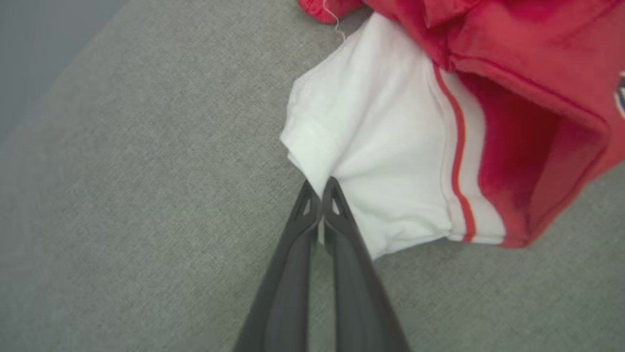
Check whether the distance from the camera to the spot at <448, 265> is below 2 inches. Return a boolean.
False
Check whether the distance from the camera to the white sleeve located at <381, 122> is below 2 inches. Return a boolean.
False
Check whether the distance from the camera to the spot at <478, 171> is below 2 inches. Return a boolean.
False
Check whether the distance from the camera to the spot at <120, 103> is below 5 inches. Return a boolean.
False
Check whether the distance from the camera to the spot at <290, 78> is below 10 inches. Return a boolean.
True
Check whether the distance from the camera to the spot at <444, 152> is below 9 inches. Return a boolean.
True
